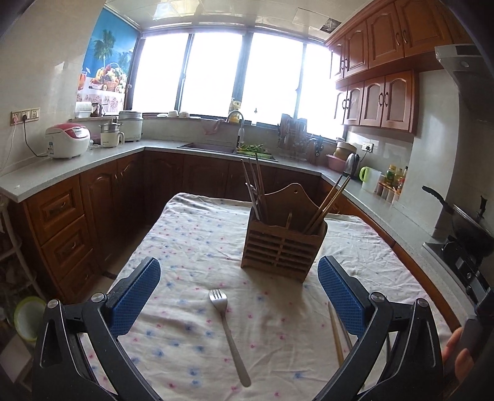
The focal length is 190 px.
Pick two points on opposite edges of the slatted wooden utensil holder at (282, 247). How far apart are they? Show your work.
True size ≈ 19.0 cm
Edges: (275, 274), (297, 183)
Size in the image = √((297 - 275)² + (274 - 183)²) = 94 px
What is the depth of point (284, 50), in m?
1.614
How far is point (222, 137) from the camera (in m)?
1.816
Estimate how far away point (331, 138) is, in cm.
192.6
